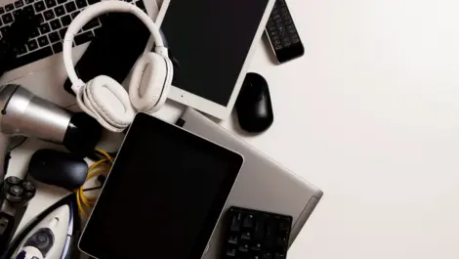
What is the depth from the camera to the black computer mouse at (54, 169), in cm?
91.5
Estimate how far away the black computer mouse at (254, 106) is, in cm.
95.2
